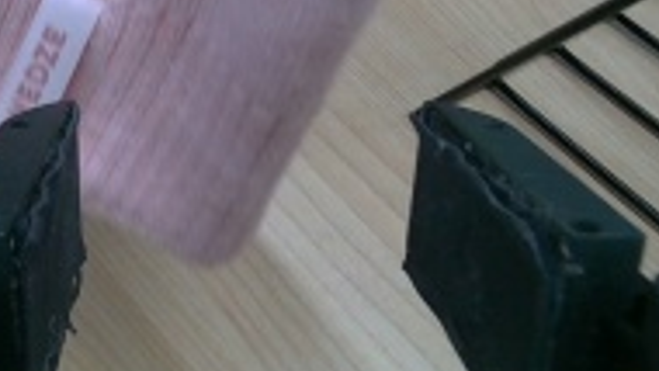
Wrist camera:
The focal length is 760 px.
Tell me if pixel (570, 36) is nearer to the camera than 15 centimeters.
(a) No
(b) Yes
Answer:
(a) No
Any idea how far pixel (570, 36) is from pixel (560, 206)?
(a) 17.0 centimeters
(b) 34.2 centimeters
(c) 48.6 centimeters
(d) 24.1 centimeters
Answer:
(d) 24.1 centimeters
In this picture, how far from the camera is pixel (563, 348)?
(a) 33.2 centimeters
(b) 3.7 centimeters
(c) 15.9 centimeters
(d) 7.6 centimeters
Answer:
(d) 7.6 centimeters
